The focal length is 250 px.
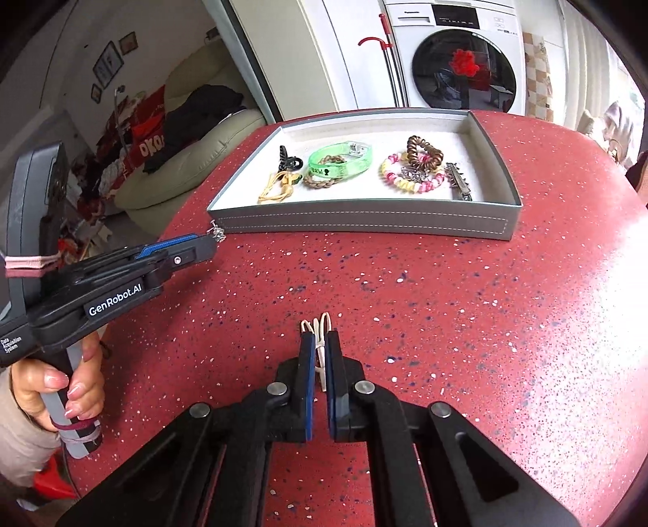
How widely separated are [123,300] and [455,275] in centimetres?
20.3

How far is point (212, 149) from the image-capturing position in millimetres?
794

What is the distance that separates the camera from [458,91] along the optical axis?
752 millimetres

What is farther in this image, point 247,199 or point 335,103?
point 335,103

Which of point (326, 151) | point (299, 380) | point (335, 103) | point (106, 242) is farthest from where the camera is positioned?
point (106, 242)

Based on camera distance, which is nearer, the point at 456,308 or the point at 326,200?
the point at 456,308

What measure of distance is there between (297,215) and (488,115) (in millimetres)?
389

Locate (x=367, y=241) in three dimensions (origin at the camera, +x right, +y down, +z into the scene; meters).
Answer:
(0.040, -0.029, 0.197)

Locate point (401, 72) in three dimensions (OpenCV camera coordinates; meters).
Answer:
(0.366, -0.894, 0.772)

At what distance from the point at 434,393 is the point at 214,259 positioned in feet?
0.760

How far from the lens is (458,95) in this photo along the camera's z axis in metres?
0.768

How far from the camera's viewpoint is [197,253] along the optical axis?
169 mm

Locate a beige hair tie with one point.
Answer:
(320, 345)

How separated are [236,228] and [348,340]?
16.6 cm

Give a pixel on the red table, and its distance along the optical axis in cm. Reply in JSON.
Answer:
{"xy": [446, 304], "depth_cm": 14.7}

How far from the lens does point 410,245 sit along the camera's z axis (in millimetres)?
183

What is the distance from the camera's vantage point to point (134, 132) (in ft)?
4.253

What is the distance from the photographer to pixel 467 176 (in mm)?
204

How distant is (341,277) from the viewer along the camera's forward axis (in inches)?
7.27
